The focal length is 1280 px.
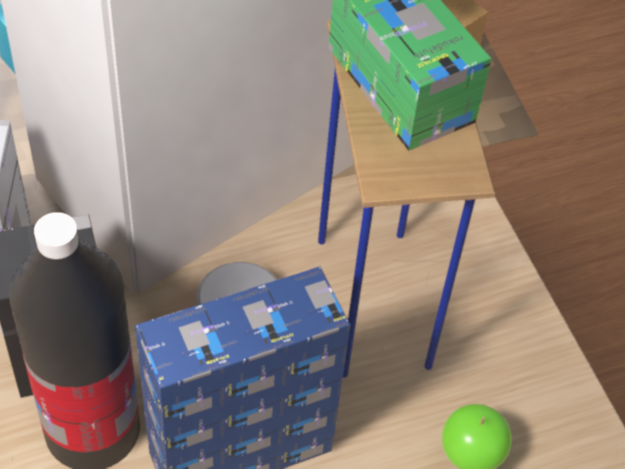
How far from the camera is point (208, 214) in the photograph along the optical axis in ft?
4.097

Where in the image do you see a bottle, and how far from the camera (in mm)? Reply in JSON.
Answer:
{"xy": [76, 347], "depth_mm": 978}

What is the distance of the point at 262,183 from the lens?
1.276 m

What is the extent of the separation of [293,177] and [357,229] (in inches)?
3.43

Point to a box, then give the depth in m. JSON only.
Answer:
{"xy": [245, 377], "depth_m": 0.996}

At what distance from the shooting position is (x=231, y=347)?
97.9cm

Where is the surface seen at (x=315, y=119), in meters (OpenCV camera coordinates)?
(0.003, -0.113, 1.260)

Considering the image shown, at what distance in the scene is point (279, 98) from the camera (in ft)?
3.903

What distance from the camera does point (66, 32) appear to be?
103.9 centimetres

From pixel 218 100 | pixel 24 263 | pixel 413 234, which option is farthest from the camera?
pixel 413 234

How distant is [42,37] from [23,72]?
0.339 ft

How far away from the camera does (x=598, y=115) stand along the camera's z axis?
7.403 ft

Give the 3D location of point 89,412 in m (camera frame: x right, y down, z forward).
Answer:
(-0.186, 0.149, 1.063)

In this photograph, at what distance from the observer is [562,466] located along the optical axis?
1.180 meters

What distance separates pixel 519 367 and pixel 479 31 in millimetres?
411

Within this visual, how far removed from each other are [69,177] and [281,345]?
0.362 meters

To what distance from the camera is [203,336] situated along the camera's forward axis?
38.70 inches

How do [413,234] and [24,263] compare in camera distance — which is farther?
[413,234]

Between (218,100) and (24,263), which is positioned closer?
(24,263)
